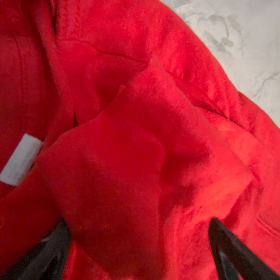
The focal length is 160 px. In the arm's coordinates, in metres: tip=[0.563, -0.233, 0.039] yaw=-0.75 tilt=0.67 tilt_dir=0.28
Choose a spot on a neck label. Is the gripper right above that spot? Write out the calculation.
Neck label: at (20, 160)
Where the gripper would land: (128, 214)
Gap right in the picture ≈ -0.066 m
Gap up in the picture ≈ 0.037 m
Picture right, in the arm's axes = (cos(yaw), sin(yaw)) = (cos(-0.75), sin(-0.75)) = (0.732, -0.682)
Picture up, in the arm's axes = (-sin(yaw), cos(yaw)) = (0.682, 0.732)
Move = gap right × picture right + gap up × picture up = -0.066 × (0.732, -0.682) + 0.037 × (0.682, 0.732) = (-0.023, 0.072) m
Goal = tip + move = (0.563, -0.233) + (-0.023, 0.072) = (0.540, -0.161) m
Length of the move = √((-0.023)² + 0.072²) = 0.076 m
Lined up (within 0.02 m)? 0.076 ≥ 0.02, so no
